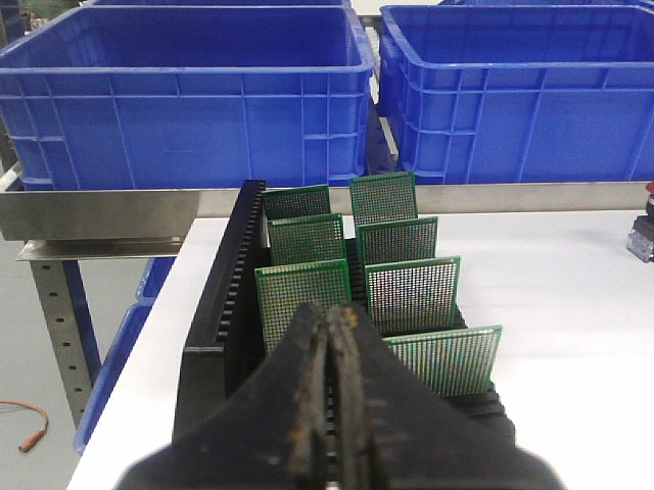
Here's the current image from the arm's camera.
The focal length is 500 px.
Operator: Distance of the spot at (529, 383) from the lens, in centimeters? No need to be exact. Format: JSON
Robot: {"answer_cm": 36}
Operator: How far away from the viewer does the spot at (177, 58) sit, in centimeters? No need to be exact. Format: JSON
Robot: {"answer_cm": 82}
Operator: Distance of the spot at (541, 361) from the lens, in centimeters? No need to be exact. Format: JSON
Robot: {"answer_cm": 38}
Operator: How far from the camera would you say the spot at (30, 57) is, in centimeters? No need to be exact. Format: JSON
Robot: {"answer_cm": 62}
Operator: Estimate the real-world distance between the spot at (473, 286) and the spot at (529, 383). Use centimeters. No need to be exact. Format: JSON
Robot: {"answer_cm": 13}
